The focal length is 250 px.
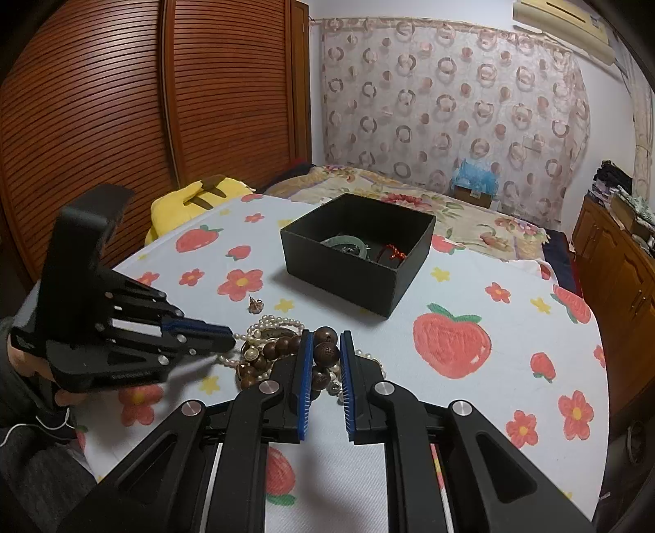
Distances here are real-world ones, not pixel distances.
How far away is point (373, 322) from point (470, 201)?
1.770 m

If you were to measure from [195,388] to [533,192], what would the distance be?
2.205m

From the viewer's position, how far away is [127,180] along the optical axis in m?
0.633

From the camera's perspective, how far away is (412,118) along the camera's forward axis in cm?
164.2

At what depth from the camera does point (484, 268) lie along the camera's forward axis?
281 mm

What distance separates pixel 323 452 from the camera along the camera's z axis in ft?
0.450

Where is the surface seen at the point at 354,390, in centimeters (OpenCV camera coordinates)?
(1.0, 3.9, 8.0)

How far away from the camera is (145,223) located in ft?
2.505

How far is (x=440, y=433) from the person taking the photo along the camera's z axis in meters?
0.062

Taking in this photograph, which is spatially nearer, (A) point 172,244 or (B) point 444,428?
(B) point 444,428

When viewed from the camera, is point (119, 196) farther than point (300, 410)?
Yes

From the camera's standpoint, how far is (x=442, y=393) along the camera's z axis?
0.539 feet

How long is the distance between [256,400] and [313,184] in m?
1.232

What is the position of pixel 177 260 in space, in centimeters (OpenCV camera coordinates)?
(-21.7, -2.3, 32.1)

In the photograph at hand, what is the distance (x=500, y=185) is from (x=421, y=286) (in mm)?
1933

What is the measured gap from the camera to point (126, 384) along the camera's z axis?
0.099m

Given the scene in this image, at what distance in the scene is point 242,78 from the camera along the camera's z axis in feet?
2.671

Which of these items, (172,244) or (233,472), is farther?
(172,244)

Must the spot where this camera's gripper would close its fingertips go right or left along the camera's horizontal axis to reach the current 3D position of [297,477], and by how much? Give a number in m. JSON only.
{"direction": "left", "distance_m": 0.020}

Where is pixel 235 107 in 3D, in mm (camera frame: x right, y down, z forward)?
(-396, -736, 868)

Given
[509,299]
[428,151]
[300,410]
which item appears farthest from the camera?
[428,151]

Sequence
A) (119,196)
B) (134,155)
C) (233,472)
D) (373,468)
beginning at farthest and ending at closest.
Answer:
(134,155), (373,468), (119,196), (233,472)

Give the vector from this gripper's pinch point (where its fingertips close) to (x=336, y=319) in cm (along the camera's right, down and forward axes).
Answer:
(0.8, 0.3, 10.1)

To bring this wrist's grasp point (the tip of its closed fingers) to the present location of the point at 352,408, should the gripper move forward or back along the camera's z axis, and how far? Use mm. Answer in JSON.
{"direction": "back", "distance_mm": 55}

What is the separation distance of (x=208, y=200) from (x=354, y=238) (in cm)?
59.1

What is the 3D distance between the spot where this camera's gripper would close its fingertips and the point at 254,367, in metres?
0.068

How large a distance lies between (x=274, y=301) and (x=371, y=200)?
0.174 meters
